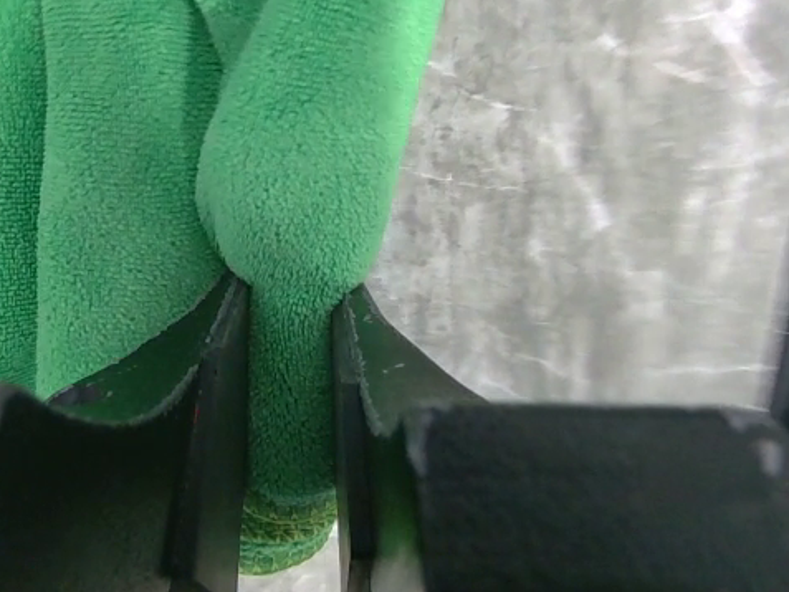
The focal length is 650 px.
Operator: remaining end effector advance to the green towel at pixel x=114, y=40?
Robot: Something like 0.026m.
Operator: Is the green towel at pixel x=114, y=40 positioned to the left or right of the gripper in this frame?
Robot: That's left.
